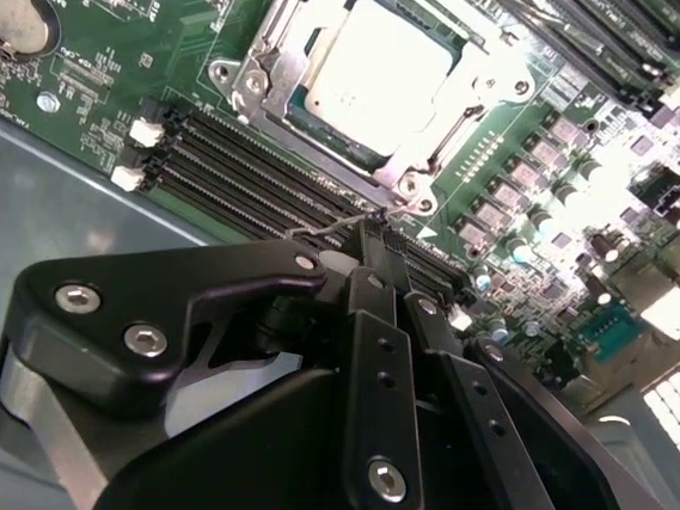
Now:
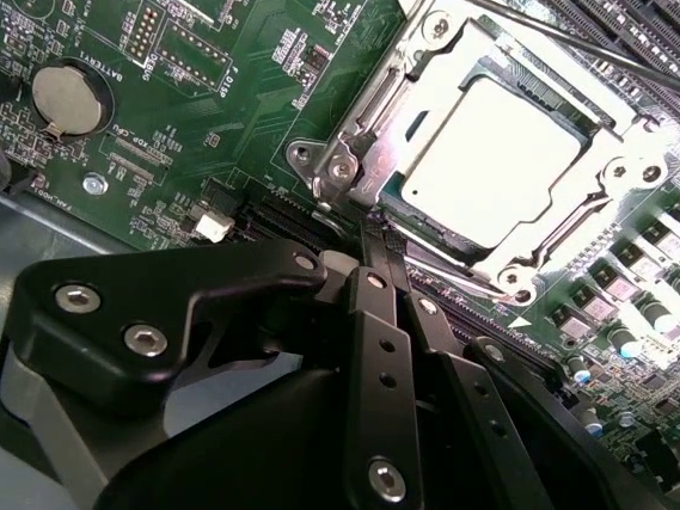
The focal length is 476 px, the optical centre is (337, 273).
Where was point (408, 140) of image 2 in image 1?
[306, 55]
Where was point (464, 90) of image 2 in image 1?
[349, 8]
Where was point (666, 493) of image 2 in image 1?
[562, 390]
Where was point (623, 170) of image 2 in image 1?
[493, 81]
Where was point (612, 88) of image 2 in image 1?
[479, 10]
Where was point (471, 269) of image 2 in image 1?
[375, 178]
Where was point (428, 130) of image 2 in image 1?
[322, 46]
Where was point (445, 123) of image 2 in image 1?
[336, 39]
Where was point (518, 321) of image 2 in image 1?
[424, 231]
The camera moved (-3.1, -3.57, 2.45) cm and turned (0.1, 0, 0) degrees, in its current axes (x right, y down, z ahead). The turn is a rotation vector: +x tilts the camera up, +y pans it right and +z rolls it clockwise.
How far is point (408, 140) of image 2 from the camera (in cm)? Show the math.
In image 1: (306, 55)
Lens distortion: small
Corrected for the turn = (306, 55) rotated by (-0.1, 0, 0) degrees = (306, 56)
Disparity in x = 306 - 408 = -102 px
Pixels from centre = 306 - 337 = -31 px
Depth = (focal length * move right - pixels from centre * move ahead) / disparity = (476 * (-3.1) - (-31) * 2.45) / (-102) = (-1475.6 - (-75.95)) / (-102) = -1399.65 / (-102) = 13.7 cm
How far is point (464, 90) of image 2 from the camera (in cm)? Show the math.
In image 1: (349, 8)
Lens distortion: small
Corrected for the turn = (349, 8) rotated by (-0.1, 0, 0) degrees = (349, 9)
Disparity in x = 349 - 464 = -115 px
Pixels from centre = 349 - 337 = 12 px
Depth = (focal length * move right - pixels from centre * move ahead) / disparity = (476 * (-3.1) - 12 * 2.45) / (-115) = (-1475.6 - 29.4) / (-115) = -1505 / (-115) = 13.1 cm
